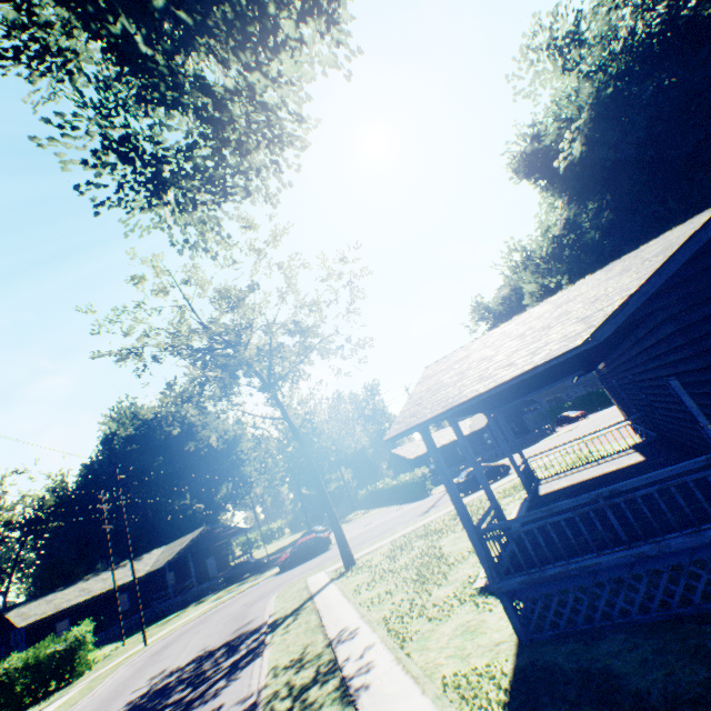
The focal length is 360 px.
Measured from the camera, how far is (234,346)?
63.2 feet

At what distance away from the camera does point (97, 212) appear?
46.9 ft

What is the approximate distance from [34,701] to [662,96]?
4765 cm

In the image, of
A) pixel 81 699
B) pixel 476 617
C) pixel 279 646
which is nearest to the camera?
pixel 476 617

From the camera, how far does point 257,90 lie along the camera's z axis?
12125 millimetres

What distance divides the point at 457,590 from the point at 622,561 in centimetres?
588

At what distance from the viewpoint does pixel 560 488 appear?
500 inches

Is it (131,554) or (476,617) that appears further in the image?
(131,554)

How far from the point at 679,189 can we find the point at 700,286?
1738cm

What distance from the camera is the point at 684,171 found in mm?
17750

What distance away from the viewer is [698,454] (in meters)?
9.71

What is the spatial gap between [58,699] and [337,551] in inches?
677

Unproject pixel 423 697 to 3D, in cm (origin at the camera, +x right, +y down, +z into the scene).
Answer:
(122, 608, 633)

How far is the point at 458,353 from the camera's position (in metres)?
12.1

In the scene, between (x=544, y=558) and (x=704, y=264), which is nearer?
(x=704, y=264)

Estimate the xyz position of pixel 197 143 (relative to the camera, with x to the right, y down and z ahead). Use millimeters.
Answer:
(-7083, -9469, 15906)

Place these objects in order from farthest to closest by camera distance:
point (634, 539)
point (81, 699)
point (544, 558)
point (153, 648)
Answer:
point (153, 648), point (81, 699), point (544, 558), point (634, 539)

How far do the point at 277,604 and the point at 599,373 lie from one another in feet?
70.5

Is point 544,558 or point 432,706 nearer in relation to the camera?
point 432,706

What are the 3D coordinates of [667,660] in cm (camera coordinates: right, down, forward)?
(440, 430, 502)

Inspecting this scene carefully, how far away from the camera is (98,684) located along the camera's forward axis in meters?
18.1

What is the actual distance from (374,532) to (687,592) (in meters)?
26.0

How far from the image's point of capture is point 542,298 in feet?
89.0
